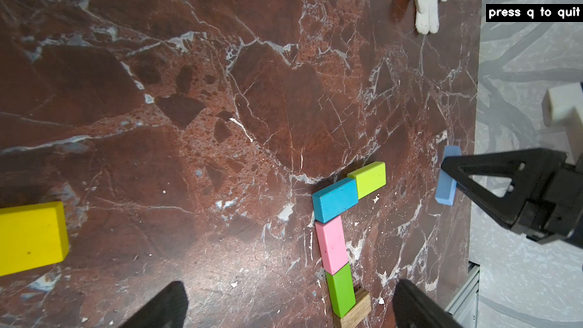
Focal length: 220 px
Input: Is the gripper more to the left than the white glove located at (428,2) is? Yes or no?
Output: Yes.
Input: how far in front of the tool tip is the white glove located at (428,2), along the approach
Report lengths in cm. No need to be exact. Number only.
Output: 35
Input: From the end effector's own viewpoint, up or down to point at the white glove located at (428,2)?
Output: up
